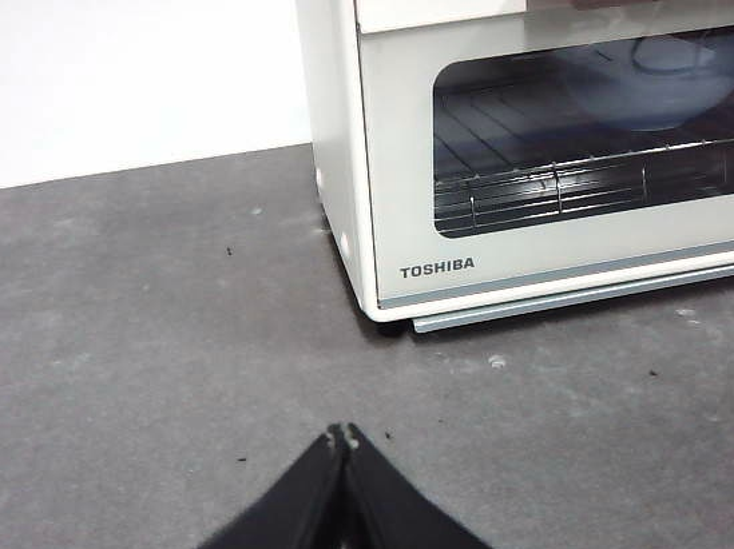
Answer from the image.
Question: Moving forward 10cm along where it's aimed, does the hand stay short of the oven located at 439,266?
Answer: Yep.

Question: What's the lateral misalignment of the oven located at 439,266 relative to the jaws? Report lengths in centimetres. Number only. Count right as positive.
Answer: +5.3

